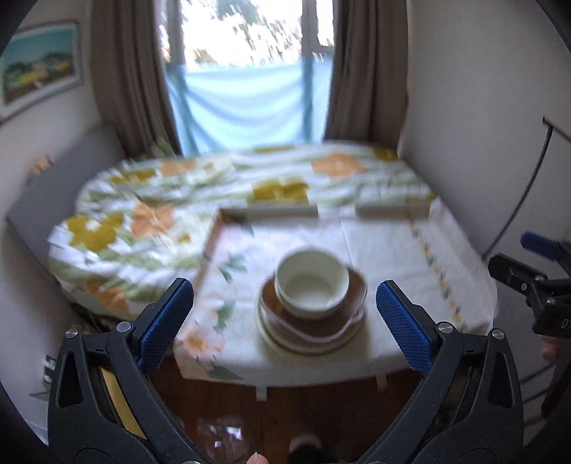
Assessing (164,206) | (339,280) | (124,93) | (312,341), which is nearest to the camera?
(312,341)

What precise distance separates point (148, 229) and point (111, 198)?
0.308 meters

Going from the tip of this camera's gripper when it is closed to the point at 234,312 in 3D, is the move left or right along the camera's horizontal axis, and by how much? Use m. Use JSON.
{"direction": "left", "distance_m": 0.096}

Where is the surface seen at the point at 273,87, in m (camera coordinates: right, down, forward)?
(-0.082, -0.919, 1.350)

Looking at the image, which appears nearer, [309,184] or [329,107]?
[309,184]

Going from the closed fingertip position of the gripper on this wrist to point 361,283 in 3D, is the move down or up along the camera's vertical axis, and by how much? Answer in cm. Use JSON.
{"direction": "down", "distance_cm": 6.9}

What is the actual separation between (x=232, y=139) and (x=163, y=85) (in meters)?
0.681

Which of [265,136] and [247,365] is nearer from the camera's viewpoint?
[247,365]

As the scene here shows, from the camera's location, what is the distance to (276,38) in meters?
1.134

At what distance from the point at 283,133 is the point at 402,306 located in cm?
163.6

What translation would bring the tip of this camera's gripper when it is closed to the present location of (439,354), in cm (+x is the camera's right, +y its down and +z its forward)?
(5.3, 1.2, -8.1)

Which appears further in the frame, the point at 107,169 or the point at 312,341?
the point at 107,169

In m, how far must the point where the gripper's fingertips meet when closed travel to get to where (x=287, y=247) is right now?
0.377

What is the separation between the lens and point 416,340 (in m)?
0.064

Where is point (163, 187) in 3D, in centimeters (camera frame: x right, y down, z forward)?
(-62.0, -15.9, 98.4)

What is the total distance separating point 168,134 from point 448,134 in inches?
72.09

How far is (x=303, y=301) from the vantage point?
338 mm

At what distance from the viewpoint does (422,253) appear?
0.467 metres

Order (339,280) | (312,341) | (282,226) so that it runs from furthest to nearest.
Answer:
1. (282,226)
2. (339,280)
3. (312,341)

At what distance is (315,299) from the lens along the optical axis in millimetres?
340

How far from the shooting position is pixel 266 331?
12.32 inches

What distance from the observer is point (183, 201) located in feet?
3.177

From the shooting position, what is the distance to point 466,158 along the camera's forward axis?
2.511ft

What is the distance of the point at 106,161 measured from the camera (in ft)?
3.423

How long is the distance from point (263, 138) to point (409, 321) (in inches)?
64.88

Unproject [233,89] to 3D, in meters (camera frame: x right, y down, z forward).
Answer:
(-0.365, -0.909, 1.319)

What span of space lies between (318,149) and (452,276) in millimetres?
1073
